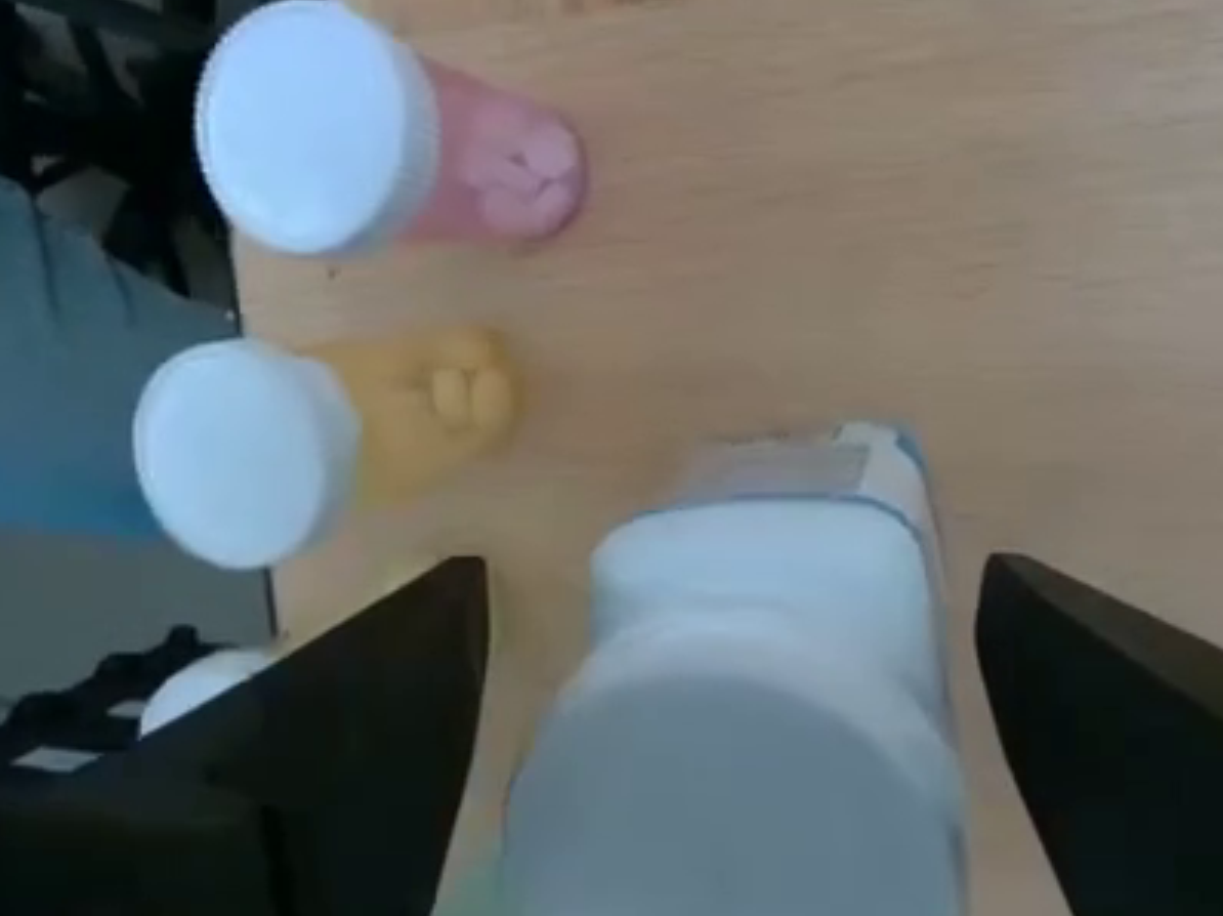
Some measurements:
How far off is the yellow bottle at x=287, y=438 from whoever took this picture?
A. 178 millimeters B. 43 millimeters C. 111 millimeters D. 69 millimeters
C
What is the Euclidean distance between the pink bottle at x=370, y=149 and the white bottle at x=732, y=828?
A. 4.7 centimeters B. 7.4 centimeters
B
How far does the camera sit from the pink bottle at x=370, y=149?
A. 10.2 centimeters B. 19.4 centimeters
A
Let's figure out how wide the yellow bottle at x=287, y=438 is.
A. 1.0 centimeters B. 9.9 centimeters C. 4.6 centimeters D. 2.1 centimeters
D
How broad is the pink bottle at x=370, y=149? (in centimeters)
2.0 centimeters
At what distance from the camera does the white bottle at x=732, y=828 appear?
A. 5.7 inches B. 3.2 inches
B
